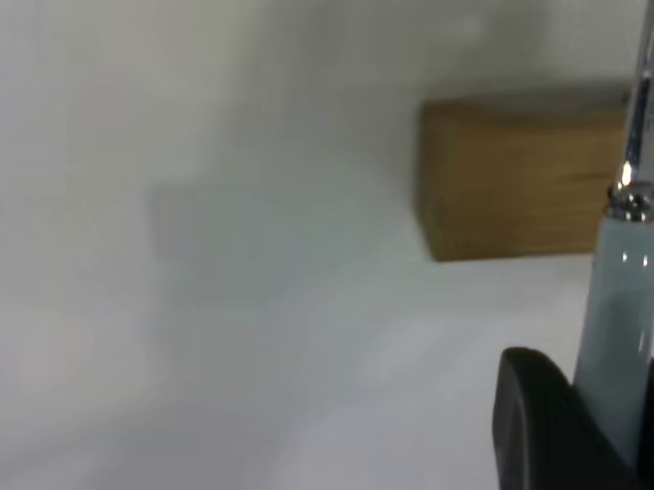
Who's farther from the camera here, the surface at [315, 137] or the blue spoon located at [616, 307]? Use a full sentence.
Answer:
Ranking the surface at [315, 137] and the blue spoon located at [616, 307] by depth, the farther comes out as the surface at [315, 137].
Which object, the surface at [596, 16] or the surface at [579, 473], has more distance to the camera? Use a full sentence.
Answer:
Of the surface at [596, 16] and the surface at [579, 473], the more distant from the viewpoint is the surface at [596, 16].
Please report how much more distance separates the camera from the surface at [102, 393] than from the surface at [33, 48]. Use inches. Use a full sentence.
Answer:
The extra depth of the surface at [102, 393] over the surface at [33, 48] is 2 inches.
